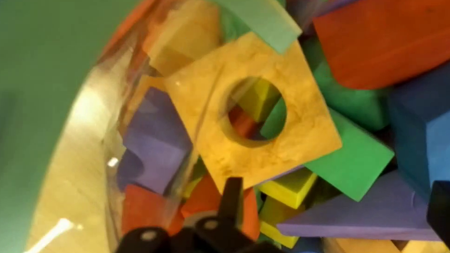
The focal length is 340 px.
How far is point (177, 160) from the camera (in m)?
0.213
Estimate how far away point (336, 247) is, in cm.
28.2
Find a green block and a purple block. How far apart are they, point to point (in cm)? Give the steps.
Green block: pixel (360, 104), depth ~ 22.3 cm
Purple block: pixel (156, 141), depth ~ 20.6 cm
Difference across the image ~ 13.0 cm
Depth difference = 22.3 - 20.6 = 1.7 cm
Straight-line distance = sqrt(difference across the image**2 + depth difference**2) = sqrt(13.0**2 + 1.7**2) = 13.1 cm
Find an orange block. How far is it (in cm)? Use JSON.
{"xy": [389, 36], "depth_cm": 16.9}
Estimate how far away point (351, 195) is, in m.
0.203
